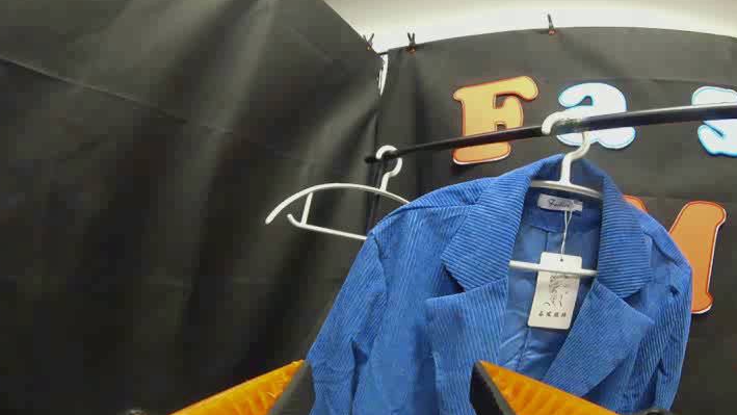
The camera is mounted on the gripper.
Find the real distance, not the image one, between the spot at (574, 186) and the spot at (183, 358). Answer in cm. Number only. 79.5
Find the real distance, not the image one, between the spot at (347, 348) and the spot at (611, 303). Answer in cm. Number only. 26.7
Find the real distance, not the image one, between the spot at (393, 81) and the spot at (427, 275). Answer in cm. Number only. 101.6
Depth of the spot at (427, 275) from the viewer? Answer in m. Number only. 0.327
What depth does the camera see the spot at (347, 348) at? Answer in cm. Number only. 32.7
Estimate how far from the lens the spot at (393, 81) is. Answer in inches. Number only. 45.0
